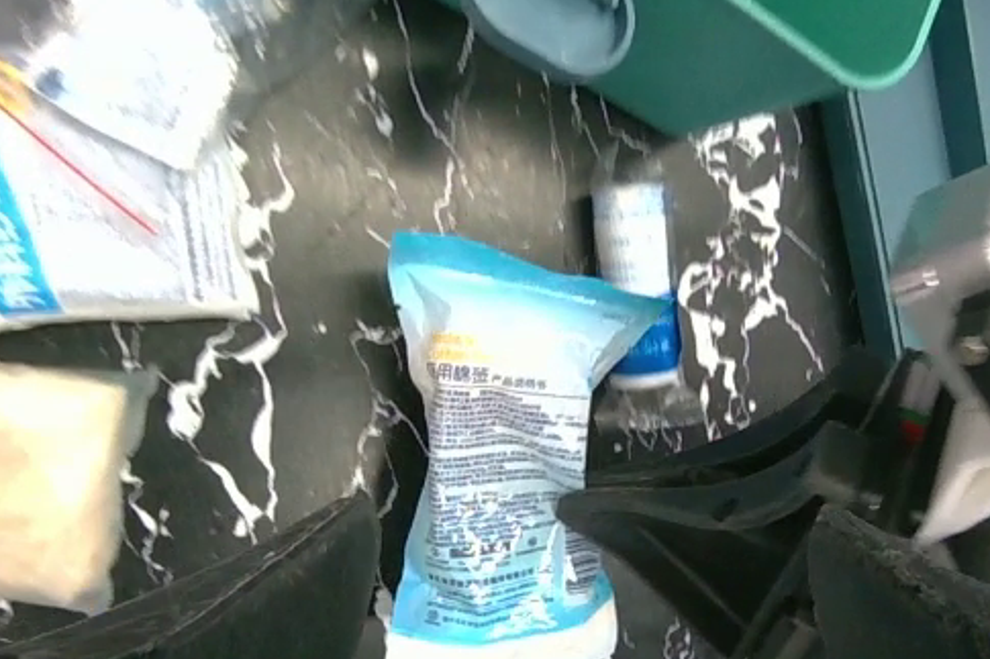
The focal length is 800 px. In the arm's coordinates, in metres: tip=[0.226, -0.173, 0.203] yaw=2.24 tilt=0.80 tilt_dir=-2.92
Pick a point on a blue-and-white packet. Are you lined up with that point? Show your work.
Blue-and-white packet: pixel (501, 468)
Spot straight below the gripper: (442, 412)
Error right in the picture ≈ 0.019 m
Error up in the picture ≈ -0.019 m
Picture right, in the arm's axes = (cos(yaw), sin(yaw)) = (cos(2.24), sin(2.24)) = (-0.620, 0.784)
Picture up, in the arm's axes = (-sin(yaw), cos(yaw)) = (-0.784, -0.620)
Move = error right × picture right + error up × picture up = 0.019 × (-0.620, 0.784) + (-0.019) × (-0.784, -0.620) = (0.003, 0.027) m
Target = tip + move = (0.226, -0.173) + (0.003, 0.027) = (0.229, -0.146) m
Length of the move = √(0.003² + 0.027²) = 0.027 m
Lined up (within 0.02 m)? 0.027 ≥ 0.02, so no
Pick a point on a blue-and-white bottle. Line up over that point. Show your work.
Blue-and-white bottle: pixel (633, 262)
Spot straight below the gripper: (442, 412)
Error right in the picture ≈ 0.088 m
Error up in the picture ≈ 0.049 m
Picture right, in the arm's axes = (cos(yaw), sin(yaw)) = (cos(2.24), sin(2.24)) = (-0.620, 0.784)
Picture up, in the arm's axes = (-sin(yaw), cos(yaw)) = (-0.784, -0.620)
Move = error right × picture right + error up × picture up = 0.088 × (-0.620, 0.784) + 0.049 × (-0.784, -0.620) = (-0.093, 0.039) m
Target = tip + move = (0.226, -0.173) + (-0.093, 0.039) = (0.133, -0.134) m
Length of the move = √((-0.093)² + 0.039²) = 0.101 m
Lined up before moving (within 0.02 m)? 0.101 ≥ 0.02, so no
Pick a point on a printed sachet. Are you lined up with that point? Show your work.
Printed sachet: pixel (82, 221)
Spot straight below the gripper: (442, 412)
Error right in the picture ≈ -0.102 m
Error up in the picture ≈ 0.061 m
Picture right, in the arm's axes = (cos(yaw), sin(yaw)) = (cos(2.24), sin(2.24)) = (-0.620, 0.784)
Picture up, in the arm's axes = (-sin(yaw), cos(yaw)) = (-0.784, -0.620)
Move = error right × picture right + error up × picture up = -0.102 × (-0.620, 0.784) + 0.061 × (-0.784, -0.620) = (0.015, -0.118) m
Target = tip + move = (0.226, -0.173) + (0.015, -0.118) = (0.241, -0.291) m
Length of the move = √(0.015² + (-0.118)²) = 0.119 m
Lined up (within 0.02 m)? 0.119 ≥ 0.02, so no
